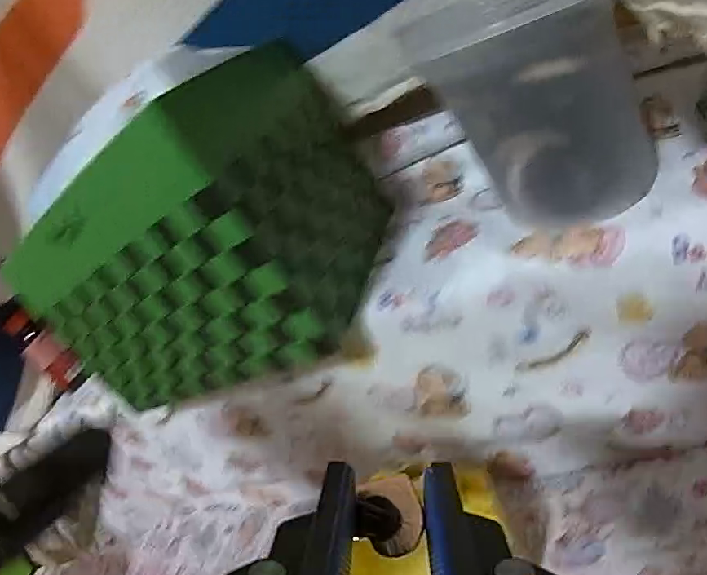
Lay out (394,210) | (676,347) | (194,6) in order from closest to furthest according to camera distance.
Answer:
(676,347)
(194,6)
(394,210)

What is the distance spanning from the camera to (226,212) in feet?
0.609

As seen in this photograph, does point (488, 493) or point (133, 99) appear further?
point (488, 493)

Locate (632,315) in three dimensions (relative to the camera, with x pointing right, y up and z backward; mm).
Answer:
(116, -9, -186)

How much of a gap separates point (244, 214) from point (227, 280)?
0.032 metres

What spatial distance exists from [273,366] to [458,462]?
0.409 ft

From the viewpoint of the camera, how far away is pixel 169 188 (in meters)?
0.184

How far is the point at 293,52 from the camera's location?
263mm

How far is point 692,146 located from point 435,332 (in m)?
0.155

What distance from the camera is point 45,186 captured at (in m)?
0.252

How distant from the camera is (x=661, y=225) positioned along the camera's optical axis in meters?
0.165

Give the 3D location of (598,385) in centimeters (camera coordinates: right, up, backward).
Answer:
(11.6, -4.4, -21.4)

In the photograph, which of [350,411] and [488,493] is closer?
[488,493]

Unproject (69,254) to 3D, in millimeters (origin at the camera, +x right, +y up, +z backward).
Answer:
(-140, 20, -219)

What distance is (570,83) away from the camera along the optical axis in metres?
0.161

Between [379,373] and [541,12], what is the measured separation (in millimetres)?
181

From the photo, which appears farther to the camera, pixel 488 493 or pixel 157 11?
pixel 157 11

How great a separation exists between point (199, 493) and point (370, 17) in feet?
1.251

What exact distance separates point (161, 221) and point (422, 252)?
0.124 meters

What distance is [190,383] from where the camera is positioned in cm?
25.9

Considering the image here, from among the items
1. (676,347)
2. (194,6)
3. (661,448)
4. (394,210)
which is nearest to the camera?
(676,347)

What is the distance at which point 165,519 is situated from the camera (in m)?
0.434

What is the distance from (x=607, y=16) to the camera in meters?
0.148
